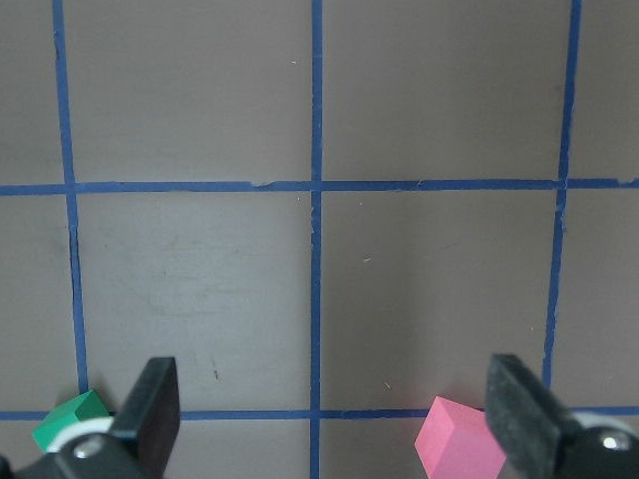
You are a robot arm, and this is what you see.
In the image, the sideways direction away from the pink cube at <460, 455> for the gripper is left.
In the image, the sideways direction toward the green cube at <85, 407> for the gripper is left.
